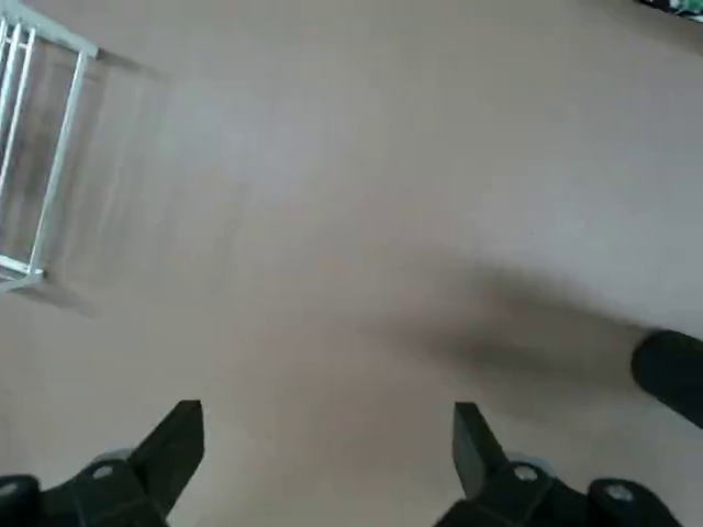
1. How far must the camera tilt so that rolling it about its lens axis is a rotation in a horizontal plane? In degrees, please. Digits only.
7
